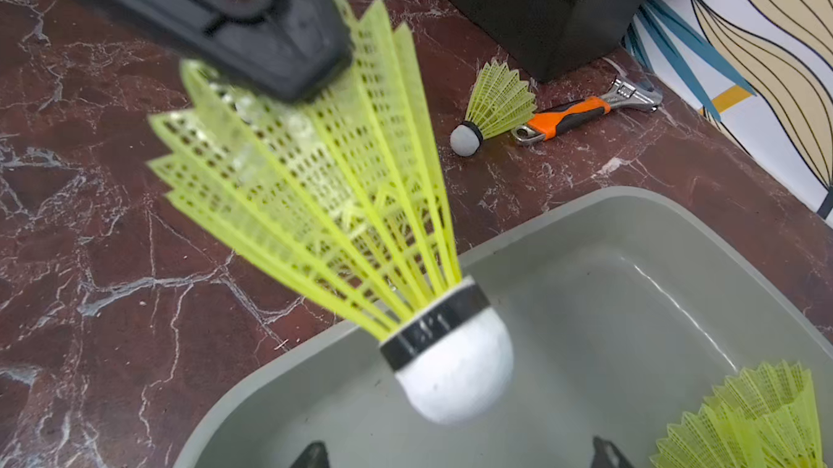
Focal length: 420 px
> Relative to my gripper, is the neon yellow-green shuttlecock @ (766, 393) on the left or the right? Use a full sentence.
In this image, the neon yellow-green shuttlecock @ (766, 393) sits on the gripper's right.
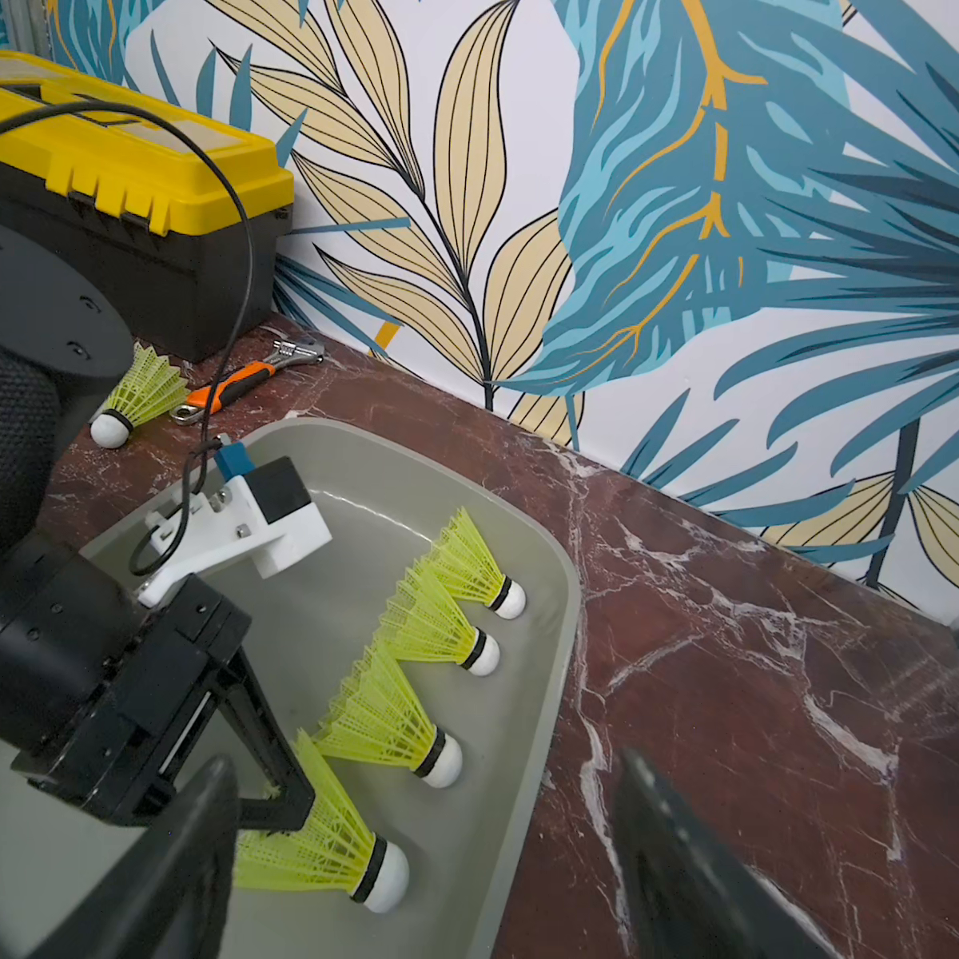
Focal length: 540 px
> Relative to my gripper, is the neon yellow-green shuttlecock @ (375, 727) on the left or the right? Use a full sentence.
In this image, the neon yellow-green shuttlecock @ (375, 727) sits on the gripper's left.
